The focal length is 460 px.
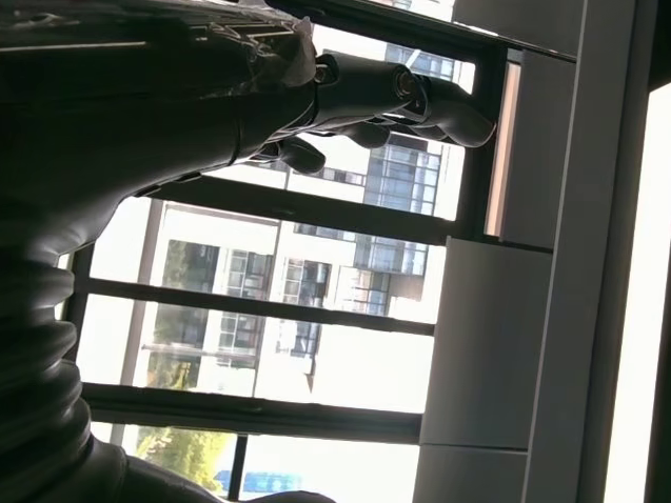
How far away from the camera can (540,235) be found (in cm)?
220.0

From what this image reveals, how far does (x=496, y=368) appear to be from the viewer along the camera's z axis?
2162mm

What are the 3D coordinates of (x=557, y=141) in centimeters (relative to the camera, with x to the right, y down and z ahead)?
(113.5, -56.2, 220.9)

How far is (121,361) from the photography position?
2.27m

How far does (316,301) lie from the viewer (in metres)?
2.30

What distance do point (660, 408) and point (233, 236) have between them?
6.210 ft

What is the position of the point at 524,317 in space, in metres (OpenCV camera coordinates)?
(0.938, 0.327, 2.178)

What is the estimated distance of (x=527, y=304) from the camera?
2.18 metres

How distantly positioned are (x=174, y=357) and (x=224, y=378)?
26.4 cm

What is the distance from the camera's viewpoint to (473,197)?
2303mm

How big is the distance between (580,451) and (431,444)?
728 millimetres

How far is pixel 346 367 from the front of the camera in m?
2.29

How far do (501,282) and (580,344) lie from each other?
0.48 m

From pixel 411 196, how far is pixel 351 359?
891 millimetres

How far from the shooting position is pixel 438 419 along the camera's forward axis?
2.15m

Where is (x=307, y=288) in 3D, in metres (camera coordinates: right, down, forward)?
(-0.136, 0.187, 2.297)

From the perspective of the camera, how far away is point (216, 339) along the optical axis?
228.8 cm

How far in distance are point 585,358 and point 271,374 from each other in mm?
1542
